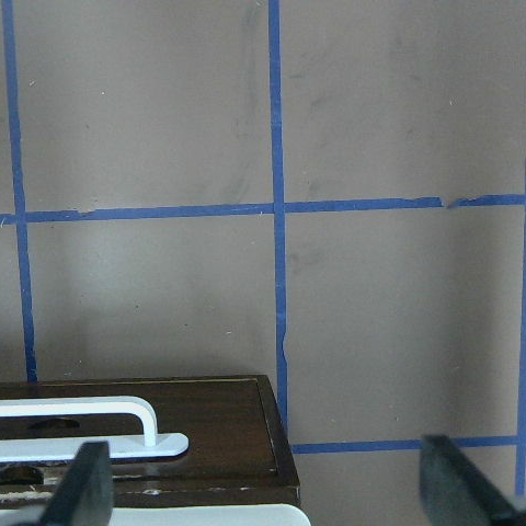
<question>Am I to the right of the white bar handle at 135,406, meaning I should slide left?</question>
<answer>Yes</answer>
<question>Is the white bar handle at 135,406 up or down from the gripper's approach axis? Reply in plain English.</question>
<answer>In the gripper's frame, the vertical direction toward the white bar handle at 135,406 is down.</answer>
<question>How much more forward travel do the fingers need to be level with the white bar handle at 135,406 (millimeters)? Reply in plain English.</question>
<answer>Along where the gripper points, the separation between its tips and the white bar handle at 135,406 is 182 mm.</answer>
